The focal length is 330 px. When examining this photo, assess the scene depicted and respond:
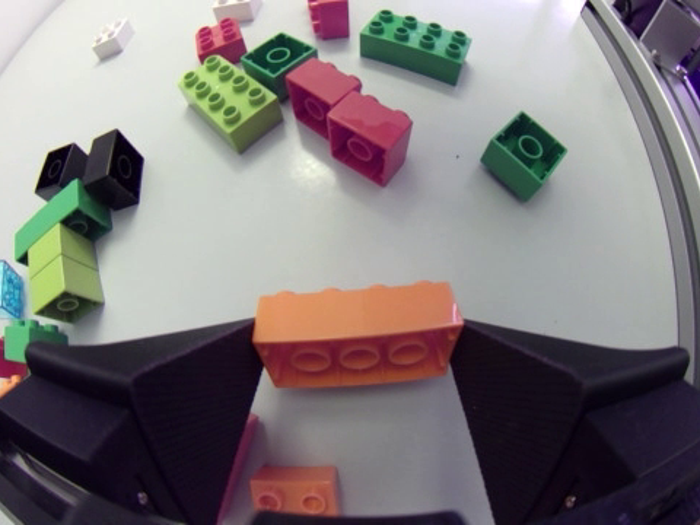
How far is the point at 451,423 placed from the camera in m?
0.121

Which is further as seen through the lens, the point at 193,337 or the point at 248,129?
the point at 248,129

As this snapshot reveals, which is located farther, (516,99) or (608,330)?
(516,99)

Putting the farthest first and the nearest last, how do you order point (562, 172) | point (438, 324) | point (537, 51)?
1. point (537, 51)
2. point (562, 172)
3. point (438, 324)

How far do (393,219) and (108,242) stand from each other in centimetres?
15.3

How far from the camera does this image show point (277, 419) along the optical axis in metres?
0.124

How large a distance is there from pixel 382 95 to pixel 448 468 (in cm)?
18.8

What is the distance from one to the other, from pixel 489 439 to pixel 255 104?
0.166 metres

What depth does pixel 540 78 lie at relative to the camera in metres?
0.173

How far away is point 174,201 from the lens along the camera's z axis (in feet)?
0.500

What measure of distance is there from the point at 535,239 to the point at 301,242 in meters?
0.111

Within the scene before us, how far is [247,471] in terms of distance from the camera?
0.117 m

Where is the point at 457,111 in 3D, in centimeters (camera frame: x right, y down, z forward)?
(6.0, -8.3, 16.4)

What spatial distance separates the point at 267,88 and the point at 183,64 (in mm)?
91

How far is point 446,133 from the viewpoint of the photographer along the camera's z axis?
15.9cm

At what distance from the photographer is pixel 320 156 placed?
156 millimetres

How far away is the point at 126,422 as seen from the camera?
4.2 centimetres

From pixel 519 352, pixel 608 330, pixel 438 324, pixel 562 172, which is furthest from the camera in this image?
pixel 562 172

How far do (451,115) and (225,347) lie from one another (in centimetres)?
15.7

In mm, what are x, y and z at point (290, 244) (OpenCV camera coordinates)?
(-26, -8, 144)

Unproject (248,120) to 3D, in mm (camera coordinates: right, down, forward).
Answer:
(-50, -68, 145)

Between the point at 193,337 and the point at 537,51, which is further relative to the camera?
the point at 537,51

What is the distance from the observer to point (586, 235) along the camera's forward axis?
5.56 inches
